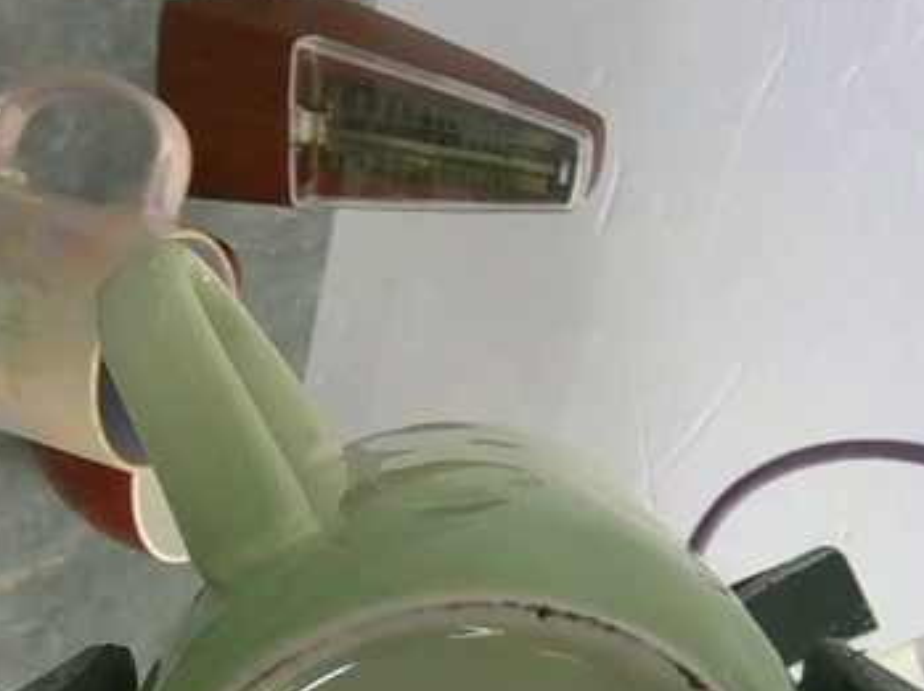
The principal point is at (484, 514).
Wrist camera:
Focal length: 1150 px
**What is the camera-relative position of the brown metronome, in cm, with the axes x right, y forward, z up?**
(-6.5, 53.0, 18.7)

